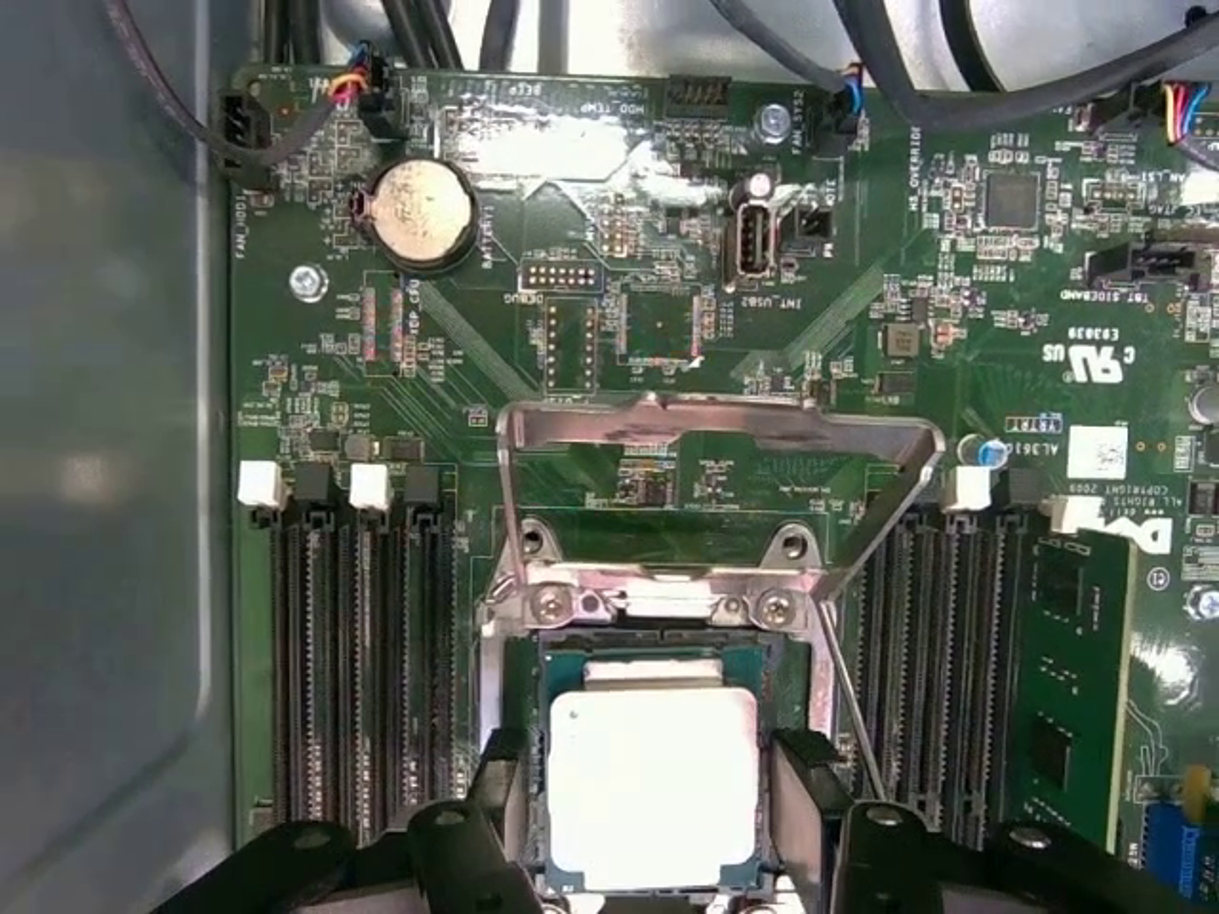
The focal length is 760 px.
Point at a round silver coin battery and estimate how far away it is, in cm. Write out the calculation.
Position in the image: (421, 212)
Edge pixels: (383, 167), (463, 259)
Size in pixels = sqrt((463 - 383)^2 + (259 - 167)^2) = 122 px
True size: about 2.4 cm
Depth = focal length * true size / size in pixels = 760 * 2.4 / 122 = 15.0 cm
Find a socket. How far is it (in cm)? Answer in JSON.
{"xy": [724, 421], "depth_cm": 16.0}
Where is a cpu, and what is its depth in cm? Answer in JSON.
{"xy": [652, 781], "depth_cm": 15.3}
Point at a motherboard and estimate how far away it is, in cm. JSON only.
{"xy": [629, 324], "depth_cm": 15.8}
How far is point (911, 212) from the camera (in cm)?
15.9
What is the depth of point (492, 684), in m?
0.160
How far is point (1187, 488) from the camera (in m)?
0.164
